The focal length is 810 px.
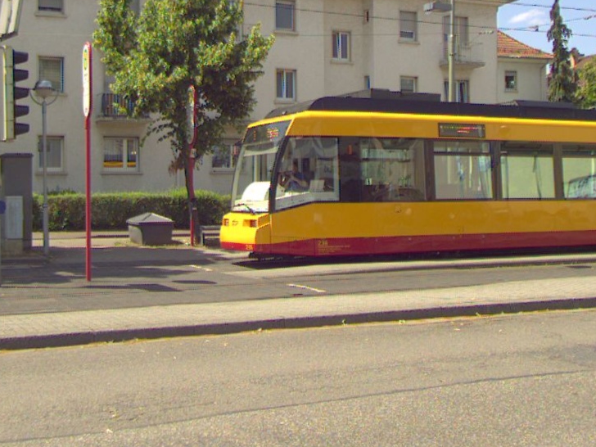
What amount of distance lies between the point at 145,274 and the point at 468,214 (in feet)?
25.3

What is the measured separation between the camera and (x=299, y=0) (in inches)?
1370

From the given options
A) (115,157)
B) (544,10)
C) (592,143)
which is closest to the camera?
(592,143)

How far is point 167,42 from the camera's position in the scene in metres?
19.4

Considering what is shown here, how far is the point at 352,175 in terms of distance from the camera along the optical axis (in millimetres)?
15990

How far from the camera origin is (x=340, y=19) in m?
36.6

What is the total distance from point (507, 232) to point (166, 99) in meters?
8.19

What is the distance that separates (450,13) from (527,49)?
2160cm

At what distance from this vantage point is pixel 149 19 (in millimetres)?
19732

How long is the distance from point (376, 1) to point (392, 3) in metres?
0.90

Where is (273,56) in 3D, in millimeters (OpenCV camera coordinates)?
(-1083, -6869, 34226)

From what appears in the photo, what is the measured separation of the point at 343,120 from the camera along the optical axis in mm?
16034

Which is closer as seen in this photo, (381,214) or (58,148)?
(381,214)

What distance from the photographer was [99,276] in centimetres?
1264

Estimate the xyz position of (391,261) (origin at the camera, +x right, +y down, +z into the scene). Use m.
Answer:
(1.66, 0.64, 14.93)

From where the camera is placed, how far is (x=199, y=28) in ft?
64.0

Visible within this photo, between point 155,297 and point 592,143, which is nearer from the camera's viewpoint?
point 155,297

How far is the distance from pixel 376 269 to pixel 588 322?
5.67 m

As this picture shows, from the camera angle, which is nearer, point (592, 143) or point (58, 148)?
point (592, 143)

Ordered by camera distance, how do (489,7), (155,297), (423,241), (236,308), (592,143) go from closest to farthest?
(236,308)
(155,297)
(423,241)
(592,143)
(489,7)

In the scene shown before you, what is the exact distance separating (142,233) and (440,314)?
38.5ft

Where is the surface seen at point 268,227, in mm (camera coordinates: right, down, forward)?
(-577, 58, 15549)

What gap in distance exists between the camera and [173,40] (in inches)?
767
